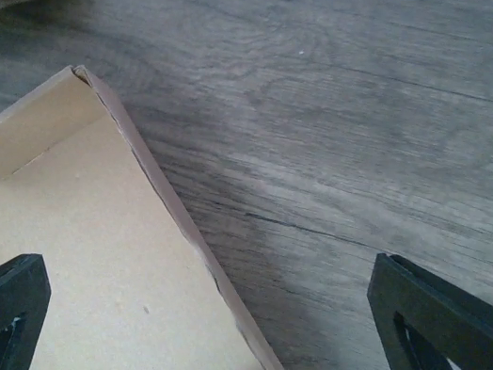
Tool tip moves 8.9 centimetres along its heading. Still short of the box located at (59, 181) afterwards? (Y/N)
Y
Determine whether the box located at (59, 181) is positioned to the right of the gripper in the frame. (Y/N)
N
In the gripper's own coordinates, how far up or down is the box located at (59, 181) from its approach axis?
6.3 centimetres down
